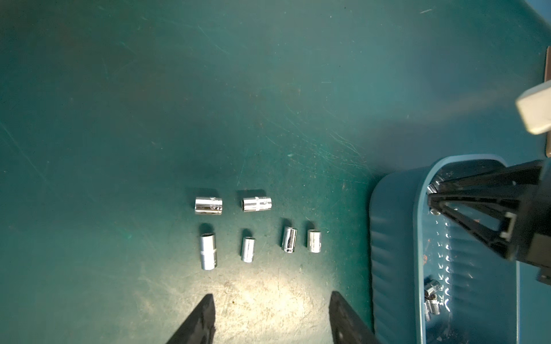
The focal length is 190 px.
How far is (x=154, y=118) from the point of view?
0.482 ft

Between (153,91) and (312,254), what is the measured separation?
0.637 feet

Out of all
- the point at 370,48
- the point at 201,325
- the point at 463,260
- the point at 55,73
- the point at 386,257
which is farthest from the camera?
the point at 463,260

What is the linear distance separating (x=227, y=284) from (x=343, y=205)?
13.6 cm

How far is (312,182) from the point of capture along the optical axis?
0.20 metres

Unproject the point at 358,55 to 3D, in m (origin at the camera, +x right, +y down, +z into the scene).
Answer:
(0.095, -0.128, 0.214)

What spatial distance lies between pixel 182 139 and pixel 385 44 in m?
0.25

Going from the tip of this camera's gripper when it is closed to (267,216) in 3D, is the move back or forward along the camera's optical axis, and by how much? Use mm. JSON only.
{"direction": "forward", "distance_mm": 83}

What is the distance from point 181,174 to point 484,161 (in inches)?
11.16

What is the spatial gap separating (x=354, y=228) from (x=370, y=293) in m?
0.08

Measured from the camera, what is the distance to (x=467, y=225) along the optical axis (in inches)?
7.71

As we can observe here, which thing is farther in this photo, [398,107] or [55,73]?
[398,107]

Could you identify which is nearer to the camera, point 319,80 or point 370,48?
point 319,80

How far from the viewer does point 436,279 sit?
25.9 cm

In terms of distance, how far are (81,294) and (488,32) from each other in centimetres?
57.4

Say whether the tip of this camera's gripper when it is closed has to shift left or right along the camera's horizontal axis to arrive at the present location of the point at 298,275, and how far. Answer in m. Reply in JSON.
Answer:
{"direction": "right", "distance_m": 0.025}

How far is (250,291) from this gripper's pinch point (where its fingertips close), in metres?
0.09

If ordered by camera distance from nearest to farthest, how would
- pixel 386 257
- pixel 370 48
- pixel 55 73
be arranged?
pixel 55 73, pixel 386 257, pixel 370 48

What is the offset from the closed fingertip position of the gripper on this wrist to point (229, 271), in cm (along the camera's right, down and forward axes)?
(-3.8, 2.6, 7.2)

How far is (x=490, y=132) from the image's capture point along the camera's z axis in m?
0.30

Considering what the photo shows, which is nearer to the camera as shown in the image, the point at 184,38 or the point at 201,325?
the point at 201,325

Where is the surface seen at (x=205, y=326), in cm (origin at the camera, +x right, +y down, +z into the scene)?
(-2.7, 5.6, 7.8)

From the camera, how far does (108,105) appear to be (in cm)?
13.7

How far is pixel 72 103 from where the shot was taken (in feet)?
0.43

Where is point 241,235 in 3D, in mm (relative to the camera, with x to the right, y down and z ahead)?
(-28, 48, 171)

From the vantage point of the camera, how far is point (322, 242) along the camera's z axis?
0.656 ft

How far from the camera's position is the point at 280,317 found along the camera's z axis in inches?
7.26
